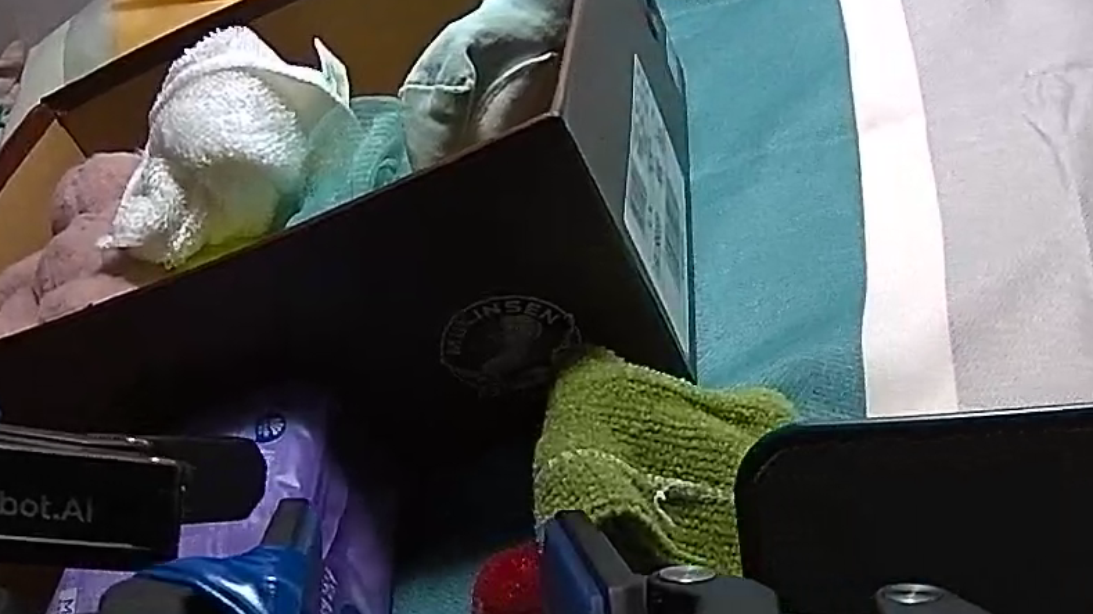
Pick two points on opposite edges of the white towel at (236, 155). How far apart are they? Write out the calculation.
Actual size ≈ 6.3 cm
Endpoints: (150, 125), (303, 178)
Apparent size = sqrt((303 - 150)^2 + (178 - 125)^2) = 162 px
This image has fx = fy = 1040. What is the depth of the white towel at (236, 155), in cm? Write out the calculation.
Distance = focal length * actual size / apparent size = 1040 * 6.3 / 162 = 40.4 cm
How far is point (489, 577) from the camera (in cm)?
26.9
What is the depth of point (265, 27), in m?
0.487
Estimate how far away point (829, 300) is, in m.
0.321
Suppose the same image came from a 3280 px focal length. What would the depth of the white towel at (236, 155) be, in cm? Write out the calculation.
Distance = focal length * actual size / apparent size = 3280 * 6.3 / 162 = 127.6 cm
